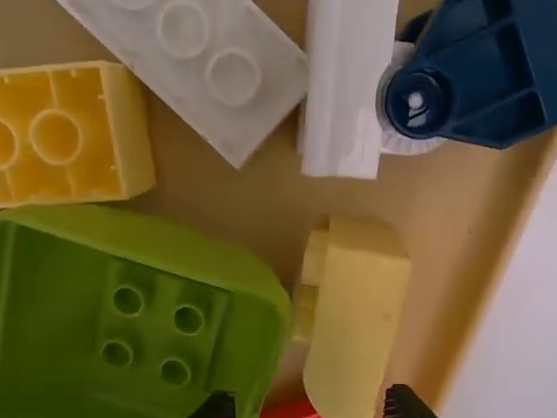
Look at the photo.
Question: What is the distance between the camera and the spot at pixel (170, 373)?
Answer: 12.9 cm.

Question: depth from camera for the spot at pixel (114, 151)
Answer: 11.4 cm.

Question: Which object has the greater depth, the pale yellow block at (358, 310) or the green tub-shaped block at (94, 348)?
Answer: The green tub-shaped block.

Question: Could you estimate how far the spot at pixel (57, 96) is from the camera?
Answer: 11.6 cm.

Question: Distance from camera: which is greater, the spot at pixel (388, 52) or the spot at pixel (41, 97)?
Answer: The spot at pixel (41, 97).

Question: Please tell me the depth of the spot at pixel (162, 371) as seen from the camera.
Answer: 12.8 cm.

